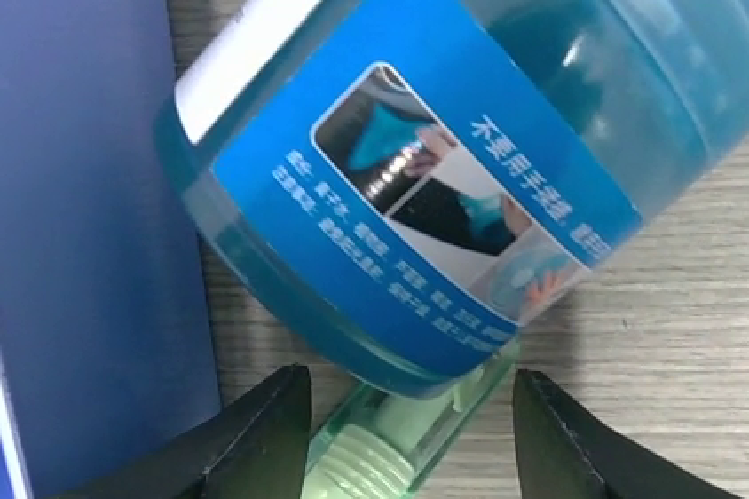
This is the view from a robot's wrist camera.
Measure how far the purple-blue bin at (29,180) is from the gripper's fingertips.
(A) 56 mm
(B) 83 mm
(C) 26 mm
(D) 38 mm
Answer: (B) 83 mm
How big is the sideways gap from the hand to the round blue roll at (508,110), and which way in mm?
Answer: 13 mm to the right
